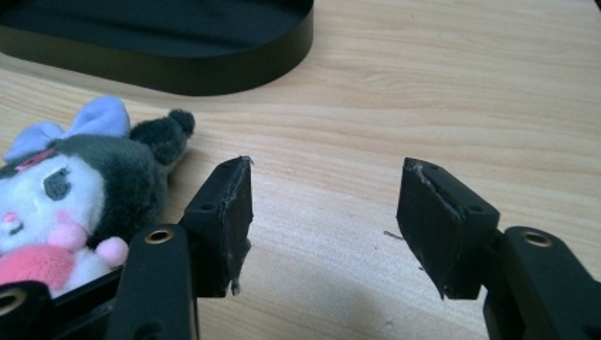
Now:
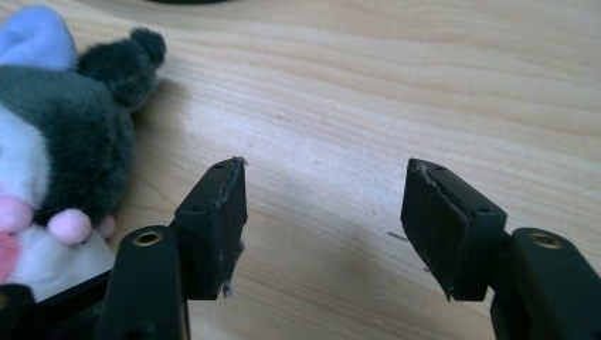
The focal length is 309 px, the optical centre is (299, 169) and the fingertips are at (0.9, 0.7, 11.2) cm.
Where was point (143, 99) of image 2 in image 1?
[176, 160]
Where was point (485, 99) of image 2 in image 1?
[465, 148]
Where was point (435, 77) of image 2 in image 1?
[419, 134]
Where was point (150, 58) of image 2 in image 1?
[183, 130]
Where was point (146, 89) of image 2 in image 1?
[179, 152]
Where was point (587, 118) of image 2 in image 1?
[560, 158]
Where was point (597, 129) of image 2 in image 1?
[572, 166]
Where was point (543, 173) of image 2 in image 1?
[530, 206]
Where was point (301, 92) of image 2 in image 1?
[304, 153]
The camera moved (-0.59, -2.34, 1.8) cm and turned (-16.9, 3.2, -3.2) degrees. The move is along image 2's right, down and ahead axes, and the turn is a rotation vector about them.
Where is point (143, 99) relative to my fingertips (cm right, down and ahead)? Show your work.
Match in image 1: (176, 160)
Lens distortion: small
Without the rotation = (176, 160) rotated by (16.9, -3.2, 3.2) degrees = (151, 56)
Shift in y = 56 - 99 = -43 px
Pixels from centre = 56 - 169 = -113 px
Depth = (focal length × move down - pixels from centre × move ahead) / shift = (309 × (-2.34) - (-113) × 1.8) / (-43) = (-723.06 - (-203.4)) / (-43) = -519.66 / (-43) = 12.1 cm
Right of the camera = (x - centre x) × depth / focal length = (143 - 299) × 12.1 / 309 = -6.1 cm
Down from the camera = (y - centre y) × depth / focal length = (99 - 169) × 12.1 / 309 = -2.7 cm
From the fingertips = (right, down, depth) - fingertips = (-6.1, -2.7, 12.1) - (0.9, 0.7, 11.2) = (-7.0, -3.4, 0.9) cm
Between the fingers? no
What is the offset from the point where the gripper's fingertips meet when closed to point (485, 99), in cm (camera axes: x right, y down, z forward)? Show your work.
Match in image 1: (465, 148)
Lens distortion: small
Without the rotation = (465, 148) rotated by (16.9, -3.2, 3.2) degrees = (456, 63)
Shift in y = 63 - 99 = -36 px
Pixels from centre = 63 - 169 = -106 px
Depth = (focal length × move down - pixels from centre × move ahead) / shift = (309 × (-2.34) - (-106) × 1.8) / (-36) = (-723.06 - (-190.8)) / (-36) = -532.26 / (-36) = 14.8 cm
Right of the camera = (x - centre x) × depth / focal length = (485 - 299) × 14.8 / 309 = 8.9 cm
Down from the camera = (y - centre y) × depth / focal length = (99 - 169) × 14.8 / 309 = -3.4 cm
From the fingertips = (right, down, depth) - fingertips = (8.9, -3.4, 14.8) - (0.9, 0.7, 11.2) = (8.0, -4.1, 3.6) cm
Between the fingers? no
